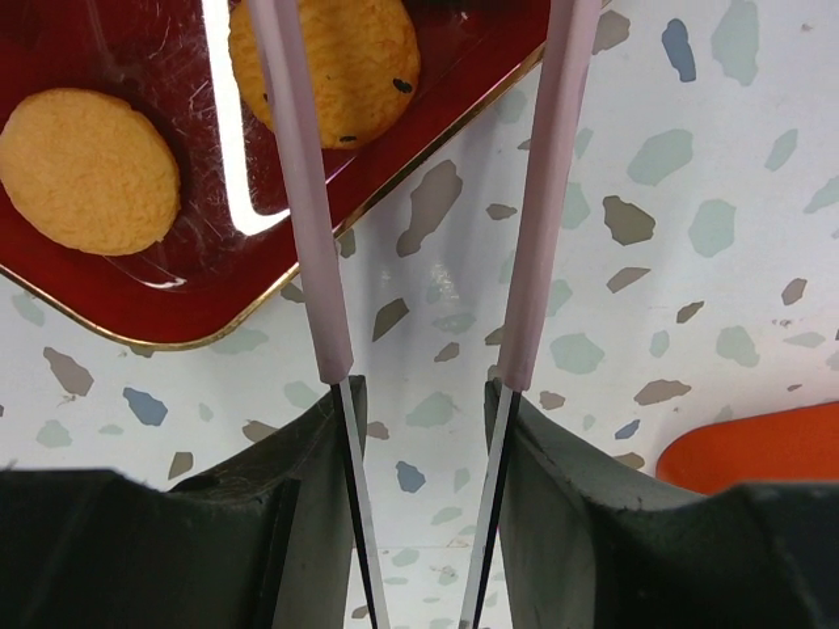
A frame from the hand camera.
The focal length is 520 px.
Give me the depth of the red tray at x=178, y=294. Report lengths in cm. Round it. 15 cm
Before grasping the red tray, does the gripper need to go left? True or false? true
